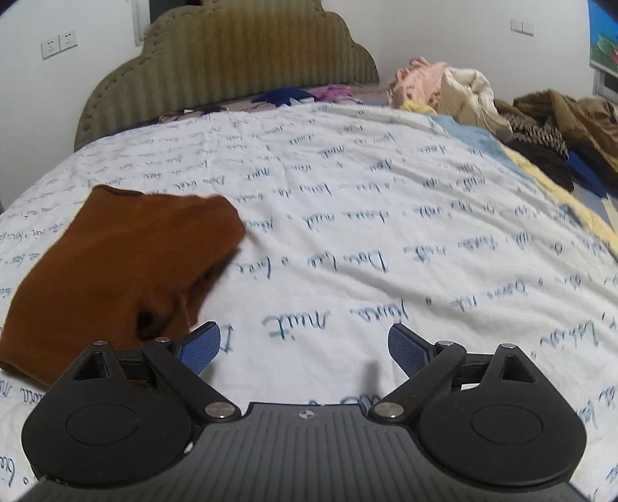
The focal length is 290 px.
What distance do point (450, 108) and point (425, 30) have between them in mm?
1577

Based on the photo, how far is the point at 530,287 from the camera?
0.198 metres

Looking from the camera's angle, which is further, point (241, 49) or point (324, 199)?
point (241, 49)

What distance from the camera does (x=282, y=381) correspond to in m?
0.162

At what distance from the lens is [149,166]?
44.8 centimetres

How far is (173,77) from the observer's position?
1.041 m

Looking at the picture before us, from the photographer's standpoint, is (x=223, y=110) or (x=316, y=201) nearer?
(x=316, y=201)

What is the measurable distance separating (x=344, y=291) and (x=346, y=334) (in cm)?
3.9

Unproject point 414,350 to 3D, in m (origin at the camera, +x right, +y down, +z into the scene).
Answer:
(0.042, 0.037, 0.103)

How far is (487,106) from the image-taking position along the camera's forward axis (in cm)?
68.6

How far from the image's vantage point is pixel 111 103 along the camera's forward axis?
0.895 metres

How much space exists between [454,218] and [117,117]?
1325mm

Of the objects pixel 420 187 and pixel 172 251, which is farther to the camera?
pixel 420 187

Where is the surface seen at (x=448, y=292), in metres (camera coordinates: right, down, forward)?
(0.109, 0.027, 0.204)

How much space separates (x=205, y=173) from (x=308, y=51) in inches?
62.96

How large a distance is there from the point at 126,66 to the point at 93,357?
1.375 metres

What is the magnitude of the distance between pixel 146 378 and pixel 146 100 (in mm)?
1374

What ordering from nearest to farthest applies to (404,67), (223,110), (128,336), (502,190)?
1. (128,336)
2. (502,190)
3. (223,110)
4. (404,67)

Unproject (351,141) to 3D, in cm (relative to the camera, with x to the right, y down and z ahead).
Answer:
(7.6, -20.3, 47.3)

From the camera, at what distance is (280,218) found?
11.78 inches

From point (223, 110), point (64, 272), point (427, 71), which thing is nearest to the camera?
point (64, 272)

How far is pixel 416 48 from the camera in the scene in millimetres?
1713

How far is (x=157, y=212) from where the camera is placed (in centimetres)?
26.4
